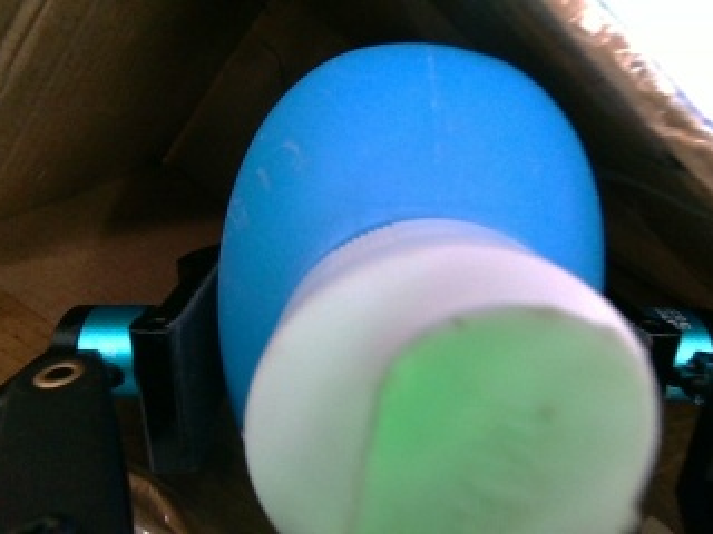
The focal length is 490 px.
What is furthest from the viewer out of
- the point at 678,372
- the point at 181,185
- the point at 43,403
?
the point at 181,185

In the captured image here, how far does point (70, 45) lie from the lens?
84 millimetres

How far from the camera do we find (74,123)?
0.104 meters

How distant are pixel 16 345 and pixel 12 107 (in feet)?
0.135

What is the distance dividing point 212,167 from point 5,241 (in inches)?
4.74

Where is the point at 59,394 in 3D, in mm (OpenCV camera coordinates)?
(-39, 17, 61)

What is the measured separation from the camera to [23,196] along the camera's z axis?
0.104 meters

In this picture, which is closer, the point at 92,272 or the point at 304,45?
the point at 92,272

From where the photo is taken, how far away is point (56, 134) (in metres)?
0.100

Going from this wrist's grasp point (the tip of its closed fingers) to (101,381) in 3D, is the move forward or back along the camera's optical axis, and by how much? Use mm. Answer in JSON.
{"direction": "back", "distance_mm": 50}

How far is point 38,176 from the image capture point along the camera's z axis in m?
0.104

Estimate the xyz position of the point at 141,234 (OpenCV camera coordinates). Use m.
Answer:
(-0.064, -0.010, 0.141)

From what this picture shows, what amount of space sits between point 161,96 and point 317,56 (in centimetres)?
7.6

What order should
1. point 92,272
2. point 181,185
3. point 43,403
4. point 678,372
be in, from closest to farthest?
1. point 43,403
2. point 678,372
3. point 92,272
4. point 181,185

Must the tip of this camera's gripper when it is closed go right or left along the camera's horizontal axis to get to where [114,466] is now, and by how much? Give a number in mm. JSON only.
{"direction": "left", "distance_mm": 32}

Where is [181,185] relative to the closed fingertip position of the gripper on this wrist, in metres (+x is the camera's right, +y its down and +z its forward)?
(-0.077, -0.041, 0.081)

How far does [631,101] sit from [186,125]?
18.2cm

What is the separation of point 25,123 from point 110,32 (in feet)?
0.083

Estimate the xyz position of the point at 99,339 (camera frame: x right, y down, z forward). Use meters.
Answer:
(-0.039, 0.011, 0.072)

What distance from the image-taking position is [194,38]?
5.76 inches

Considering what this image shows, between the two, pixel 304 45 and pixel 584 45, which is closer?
pixel 584 45

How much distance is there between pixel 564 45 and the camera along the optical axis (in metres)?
0.064

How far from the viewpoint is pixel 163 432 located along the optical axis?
0.073 meters

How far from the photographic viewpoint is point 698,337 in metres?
0.081

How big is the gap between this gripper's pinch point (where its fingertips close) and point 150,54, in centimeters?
8.6

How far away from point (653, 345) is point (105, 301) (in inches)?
4.24

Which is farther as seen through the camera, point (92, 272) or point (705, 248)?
point (92, 272)
